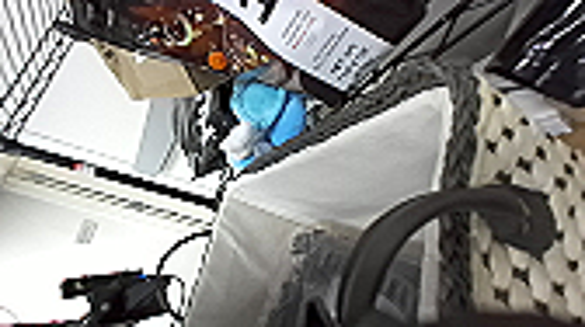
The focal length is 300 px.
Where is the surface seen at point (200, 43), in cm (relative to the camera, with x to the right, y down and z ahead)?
(-8.8, -12.8, 31.8)

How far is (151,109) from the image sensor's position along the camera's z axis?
104.3 cm

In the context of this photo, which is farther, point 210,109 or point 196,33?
point 210,109

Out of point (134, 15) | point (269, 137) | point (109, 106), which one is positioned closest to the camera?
point (134, 15)

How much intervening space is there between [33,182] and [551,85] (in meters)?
2.871

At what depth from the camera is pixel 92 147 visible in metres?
1.358

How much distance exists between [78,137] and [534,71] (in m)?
1.498

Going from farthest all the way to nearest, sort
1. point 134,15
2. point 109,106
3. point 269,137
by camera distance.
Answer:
point 109,106
point 269,137
point 134,15

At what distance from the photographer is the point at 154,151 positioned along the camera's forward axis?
51.18 inches

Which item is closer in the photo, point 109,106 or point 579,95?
point 579,95

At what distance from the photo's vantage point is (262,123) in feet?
1.424

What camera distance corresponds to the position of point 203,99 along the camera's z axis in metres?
0.588

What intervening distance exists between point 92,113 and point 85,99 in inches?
3.16

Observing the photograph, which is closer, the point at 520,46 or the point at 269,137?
the point at 520,46

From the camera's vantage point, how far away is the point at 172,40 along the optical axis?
1.033 ft

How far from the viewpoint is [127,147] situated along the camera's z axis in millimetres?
1316

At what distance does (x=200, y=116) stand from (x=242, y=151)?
8.56 inches

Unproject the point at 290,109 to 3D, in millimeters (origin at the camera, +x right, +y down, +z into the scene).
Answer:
(9, -76, 411)

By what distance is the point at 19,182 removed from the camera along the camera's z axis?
220.3 centimetres

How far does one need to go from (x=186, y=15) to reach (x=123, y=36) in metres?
0.074

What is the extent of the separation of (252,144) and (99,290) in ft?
1.032

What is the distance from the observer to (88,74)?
92.8cm

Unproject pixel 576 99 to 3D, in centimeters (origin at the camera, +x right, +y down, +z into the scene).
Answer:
(33.2, -7.6, 34.2)
